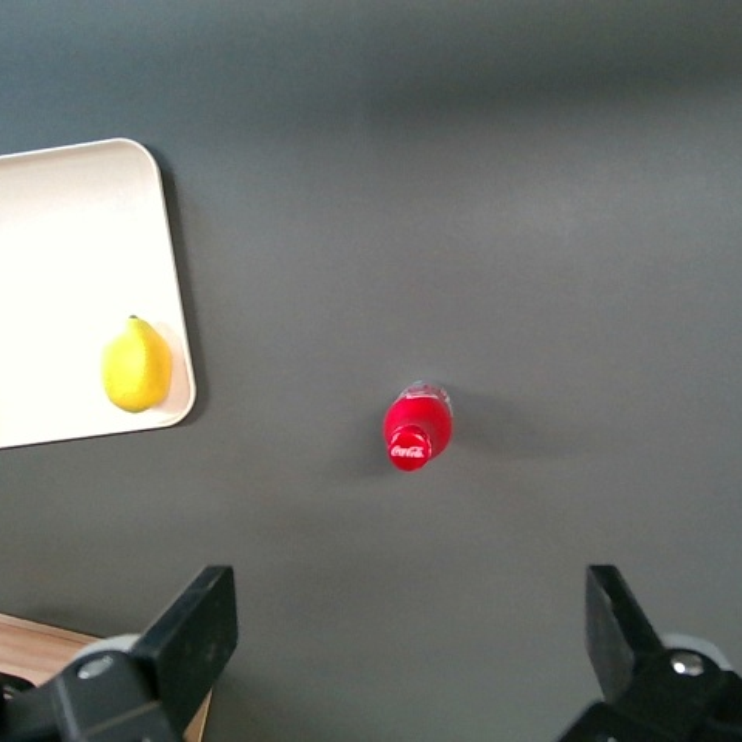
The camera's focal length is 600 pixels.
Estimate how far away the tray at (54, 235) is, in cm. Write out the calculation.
Actual size ≈ 26.9 cm
Edges: (31, 151), (70, 438)
Size in the image = √((70 - 31)² + (438 - 151)²) = 290 px
Distance from the camera = focal length × actual size / size in the image = 600 × 26.9 / 290 = 55.7 cm
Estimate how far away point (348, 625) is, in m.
0.574
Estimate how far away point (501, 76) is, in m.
0.533
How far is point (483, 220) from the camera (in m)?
0.543
